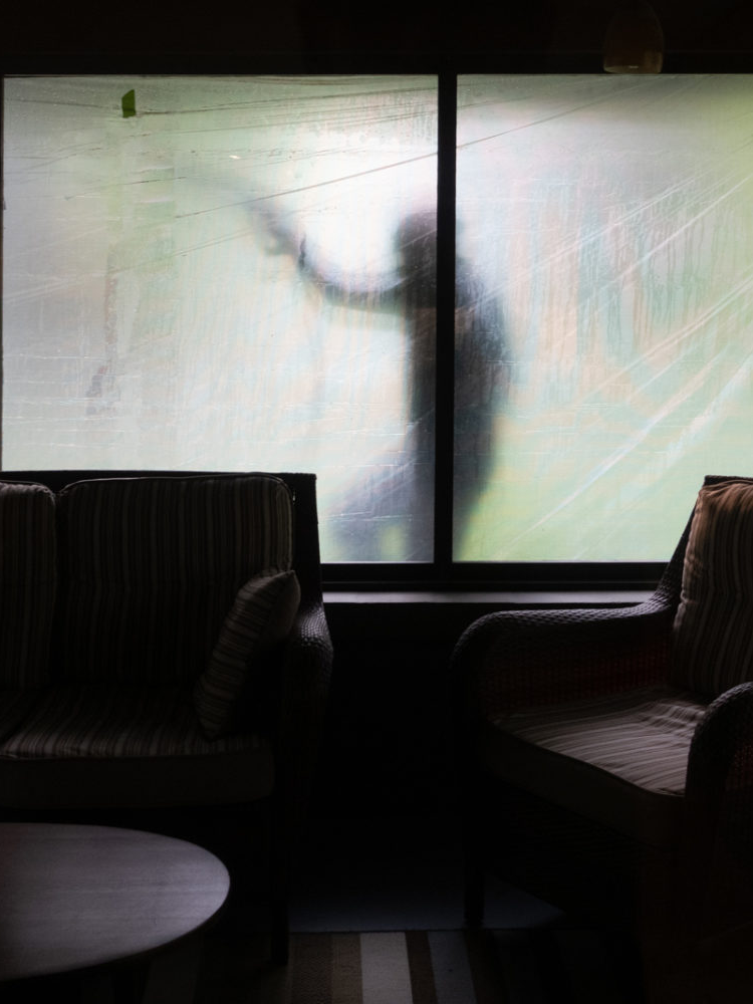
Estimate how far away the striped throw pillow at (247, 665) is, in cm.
252.3
